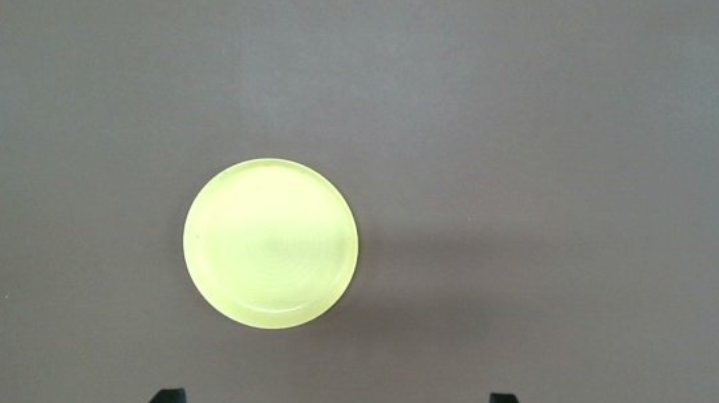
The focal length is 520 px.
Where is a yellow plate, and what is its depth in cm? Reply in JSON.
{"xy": [271, 241], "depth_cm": 56.0}
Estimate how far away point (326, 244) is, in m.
0.562
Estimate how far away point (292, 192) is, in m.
0.553
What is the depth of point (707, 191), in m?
0.567
